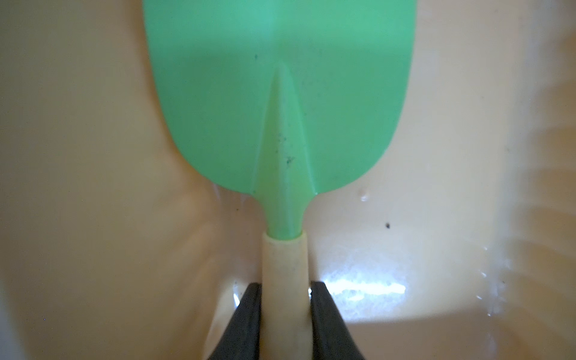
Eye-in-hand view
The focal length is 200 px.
Operator: Under 4.1 inches from my fingertips to the green shovel near [280, 109]?
A: Yes
B: No
Robot: A
